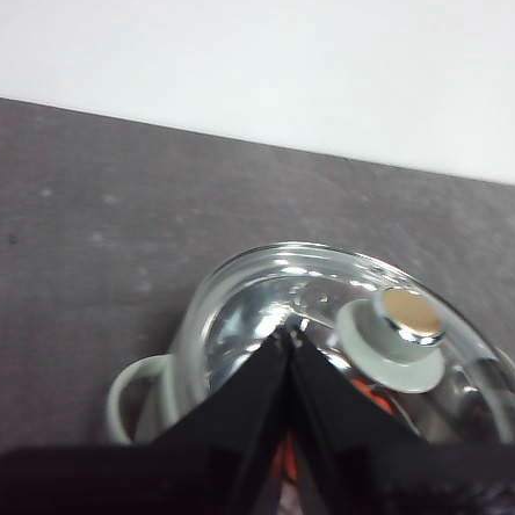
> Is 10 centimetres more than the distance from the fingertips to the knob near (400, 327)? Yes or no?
no
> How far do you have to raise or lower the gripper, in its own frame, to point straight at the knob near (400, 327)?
down 7.5 centimetres
